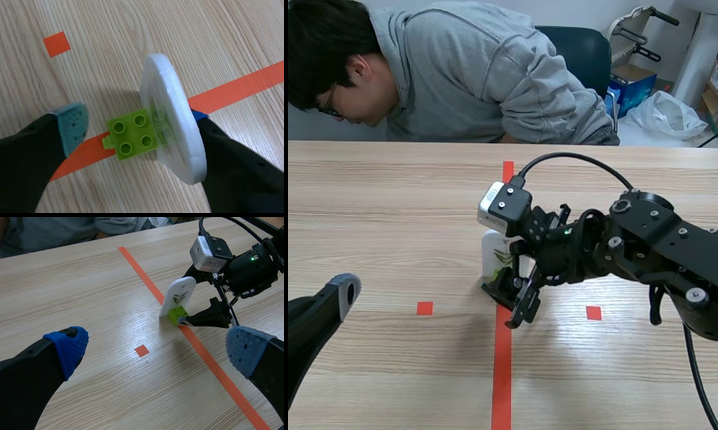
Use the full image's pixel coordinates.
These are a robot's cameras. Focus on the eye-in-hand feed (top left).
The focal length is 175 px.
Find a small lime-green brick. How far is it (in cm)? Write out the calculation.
Position in the image: (133, 135)
Opposite edges: (121, 116), (134, 155)
Apparent span = √((134 - 121)² + (155 - 116)²) = 41 px
True span ≈ 3.3 cm
Depth = focal length × true span / apparent span = 175 × 3.3 / 41 = 14.1 cm
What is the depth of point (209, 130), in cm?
9.6
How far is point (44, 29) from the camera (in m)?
0.17
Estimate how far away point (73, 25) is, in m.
0.17
